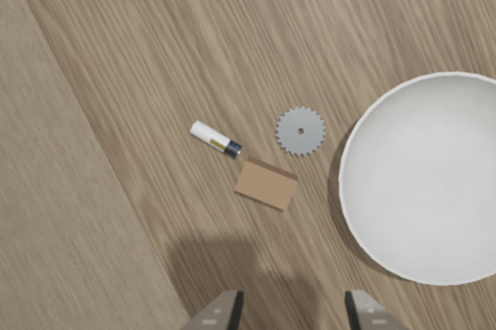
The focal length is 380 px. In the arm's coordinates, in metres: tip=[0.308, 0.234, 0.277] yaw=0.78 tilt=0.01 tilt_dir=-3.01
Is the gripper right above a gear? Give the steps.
Gear: at (302, 138)
Spot straight below the gripper: (295, 151)
Gap right in the image ~ 0.006 m
Gap up in the image ~ 0.013 m
Image right, in the arm's axes = (cos(yaw), sin(yaw)) = (cos(0.78), sin(0.78)) = (0.711, 0.703)
Image up, in the arm's axes = (-sin(yaw), cos(yaw)) = (-0.703, 0.711)
Move = gap right * image right + gap up * image up = 0.006 * (0.711, 0.703) + 0.013 * (-0.703, 0.711) = (-0.005, 0.013) m
Goal = tip + move = (0.308, 0.234) + (-0.005, 0.013) = (0.303, 0.247) m
Length of the move = sqrt((-0.005)**2 + 0.013**2) = 0.014 m
Lined up (within 0.02 m)? 0.014 < 0.02, so yes
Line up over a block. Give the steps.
Block: at (266, 182)
Spot straight below the gripper: (295, 151)
Gap right in the image ~ -0.028 m
Gap up in the image ~ -0.027 m
Image right, in the arm's axes = (cos(yaw), sin(yaw)) = (cos(0.78), sin(0.78)) = (0.711, 0.703)
Image up, in the arm's axes = (-sin(yaw), cos(yaw)) = (-0.703, 0.711)
Move = gap right * image right + gap up * image up = -0.028 * (0.711, 0.703) + (-0.027) * (-0.703, 0.711) = (-0.001, -0.039) m
Goal = tip + move = (0.308, 0.234) + (-0.001, -0.039) = (0.307, 0.195) m
Length of the move = sqrt((-0.001)**2 + (-0.039)**2) = 0.039 m
Lined up already (within 0.02 m)? 0.039 >= 0.02, so no
